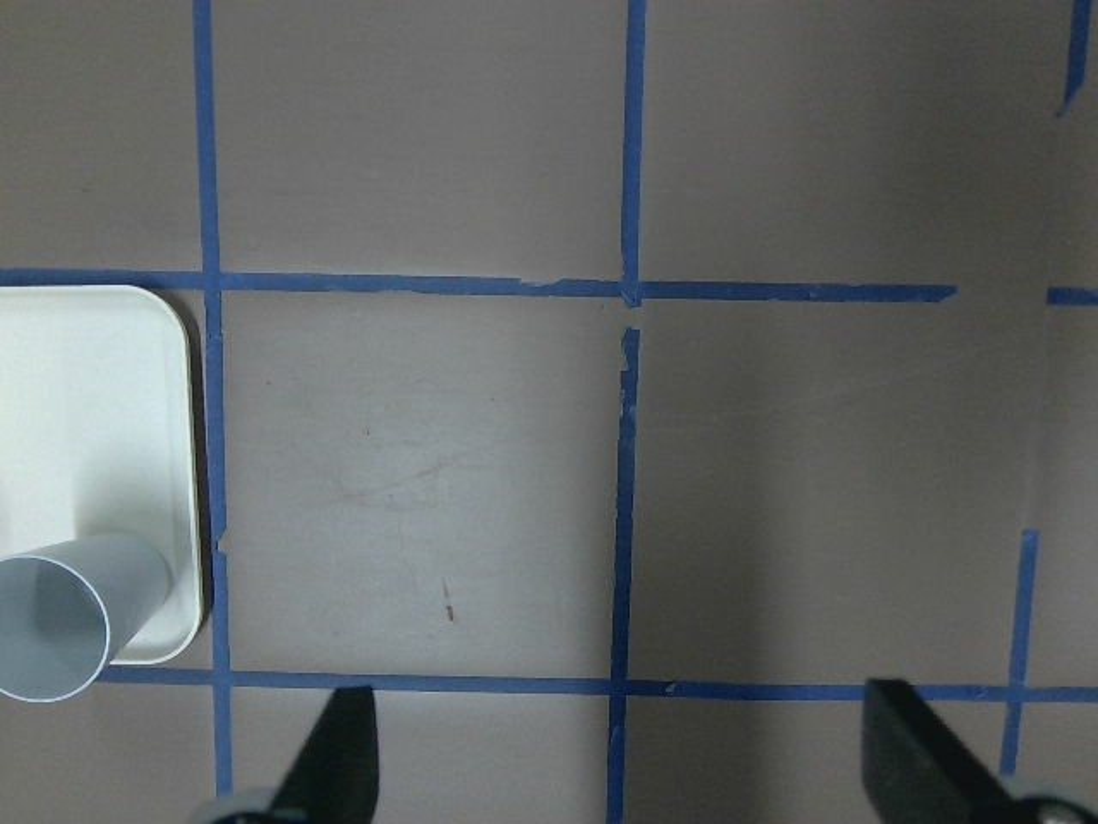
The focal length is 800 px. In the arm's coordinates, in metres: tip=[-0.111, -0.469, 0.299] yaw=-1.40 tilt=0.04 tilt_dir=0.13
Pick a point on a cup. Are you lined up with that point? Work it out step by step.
Cup: at (59, 630)
Spot straight below the gripper: (578, 472)
Gap right in the picture: about -0.296 m
Gap up in the picture: about -0.081 m
Picture right, in the arm's axes = (cos(yaw), sin(yaw)) = (cos(-1.40), sin(-1.40)) = (0.170, -0.985)
Picture up, in the arm's axes = (-sin(yaw), cos(yaw)) = (0.985, 0.170)
Move = gap right * picture right + gap up * picture up = -0.296 * (0.170, -0.985) + (-0.081) * (0.985, 0.170) = (-0.130, 0.278) m
New position = tip + move = (-0.111, -0.469) + (-0.130, 0.278) = (-0.241, -0.191) m
Distance to move = sqrt((-0.130)^2 + 0.278^2) = 0.307 m
Lined up (within 0.02 m)? 0.307 >= 0.02, so no
